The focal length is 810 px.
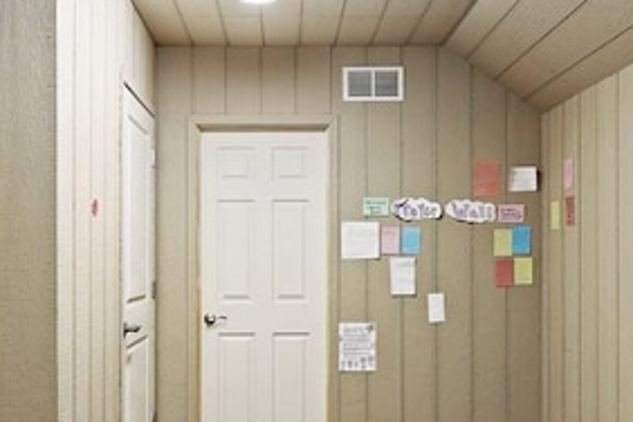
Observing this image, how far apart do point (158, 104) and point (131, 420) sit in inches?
71.2

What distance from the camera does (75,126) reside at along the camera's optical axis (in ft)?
9.32

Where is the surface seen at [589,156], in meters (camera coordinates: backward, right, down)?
(-4.01, 1.32, -0.26)

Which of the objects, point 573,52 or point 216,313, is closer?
point 573,52

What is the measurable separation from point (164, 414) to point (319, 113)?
1938 mm

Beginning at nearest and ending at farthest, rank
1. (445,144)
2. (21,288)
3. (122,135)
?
(21,288) < (122,135) < (445,144)

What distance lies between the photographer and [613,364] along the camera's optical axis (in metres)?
3.70

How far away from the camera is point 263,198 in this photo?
470 centimetres

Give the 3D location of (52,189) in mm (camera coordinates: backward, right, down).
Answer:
(-2587, -859, -68)

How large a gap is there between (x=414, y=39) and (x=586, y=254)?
4.94 ft

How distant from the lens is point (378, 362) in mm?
4581

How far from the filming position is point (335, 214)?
4623 mm

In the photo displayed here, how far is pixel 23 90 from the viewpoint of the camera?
2605 mm

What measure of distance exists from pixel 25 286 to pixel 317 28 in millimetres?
2314

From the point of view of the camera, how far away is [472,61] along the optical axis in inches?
183

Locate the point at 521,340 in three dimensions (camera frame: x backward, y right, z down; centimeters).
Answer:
(-462, 117, 74)

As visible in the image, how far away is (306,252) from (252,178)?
53 cm

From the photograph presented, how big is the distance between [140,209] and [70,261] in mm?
1440

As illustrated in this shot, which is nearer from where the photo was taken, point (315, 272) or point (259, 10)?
point (259, 10)

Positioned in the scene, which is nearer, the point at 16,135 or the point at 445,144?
the point at 16,135

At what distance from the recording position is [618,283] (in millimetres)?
3671

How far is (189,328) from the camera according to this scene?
15.0 feet

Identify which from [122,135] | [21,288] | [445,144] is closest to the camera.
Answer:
[21,288]
